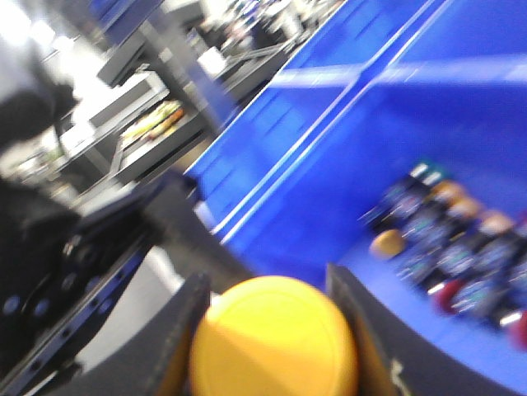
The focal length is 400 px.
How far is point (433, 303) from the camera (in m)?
0.428
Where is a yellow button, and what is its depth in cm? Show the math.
Pixel: (273, 338)
Edges: (195, 336), (352, 336)
Apparent size = 352 - 195 = 157 px
Actual size ≈ 3.4 cm
Depth = focal length · actual size / apparent size = 400 · 3.4 / 157 = 8.7 cm
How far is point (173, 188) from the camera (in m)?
0.173
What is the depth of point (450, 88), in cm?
42.9
